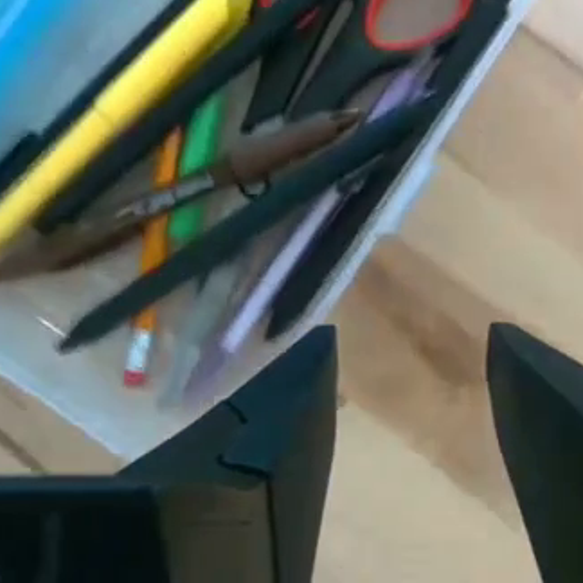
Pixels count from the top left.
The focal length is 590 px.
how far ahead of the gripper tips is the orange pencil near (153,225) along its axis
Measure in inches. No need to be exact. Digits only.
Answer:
4
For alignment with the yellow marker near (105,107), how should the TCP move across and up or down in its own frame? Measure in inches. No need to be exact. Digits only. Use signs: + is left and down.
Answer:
[4, -1]
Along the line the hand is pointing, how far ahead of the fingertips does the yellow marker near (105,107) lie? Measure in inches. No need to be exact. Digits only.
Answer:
4
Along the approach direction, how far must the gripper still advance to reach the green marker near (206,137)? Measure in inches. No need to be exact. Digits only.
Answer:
4
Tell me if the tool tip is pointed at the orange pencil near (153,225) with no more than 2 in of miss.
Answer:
No
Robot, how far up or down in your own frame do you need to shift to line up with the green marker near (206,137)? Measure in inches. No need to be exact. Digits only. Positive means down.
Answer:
-1
